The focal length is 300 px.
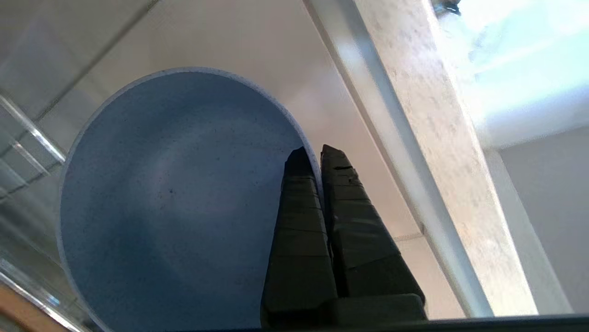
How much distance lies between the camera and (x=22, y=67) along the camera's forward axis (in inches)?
13.18

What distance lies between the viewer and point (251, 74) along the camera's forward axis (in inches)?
10.62

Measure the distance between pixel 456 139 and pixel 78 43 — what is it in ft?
1.189

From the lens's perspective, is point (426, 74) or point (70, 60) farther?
point (70, 60)

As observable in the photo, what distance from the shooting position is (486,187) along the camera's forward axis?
0.232 m

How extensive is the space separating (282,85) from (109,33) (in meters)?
0.177

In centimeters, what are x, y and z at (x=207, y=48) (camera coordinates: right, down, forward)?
(-7.6, -11.1, 26.8)

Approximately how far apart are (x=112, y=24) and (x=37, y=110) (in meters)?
0.184

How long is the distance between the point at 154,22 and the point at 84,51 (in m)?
0.096

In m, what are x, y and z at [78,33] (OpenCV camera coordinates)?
(-0.211, -0.137, 0.292)

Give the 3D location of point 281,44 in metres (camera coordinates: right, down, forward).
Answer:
(-0.010, -0.106, 0.247)

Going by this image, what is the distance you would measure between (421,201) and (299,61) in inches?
6.86

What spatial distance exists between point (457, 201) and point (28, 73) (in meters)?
0.467

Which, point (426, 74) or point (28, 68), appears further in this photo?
point (28, 68)

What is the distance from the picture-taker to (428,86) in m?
0.205

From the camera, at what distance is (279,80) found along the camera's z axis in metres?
0.264

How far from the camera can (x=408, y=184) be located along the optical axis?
27.8cm

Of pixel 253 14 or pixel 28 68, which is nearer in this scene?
pixel 253 14

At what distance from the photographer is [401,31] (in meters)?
0.190

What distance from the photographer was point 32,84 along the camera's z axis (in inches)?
13.65

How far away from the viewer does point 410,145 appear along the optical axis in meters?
0.255
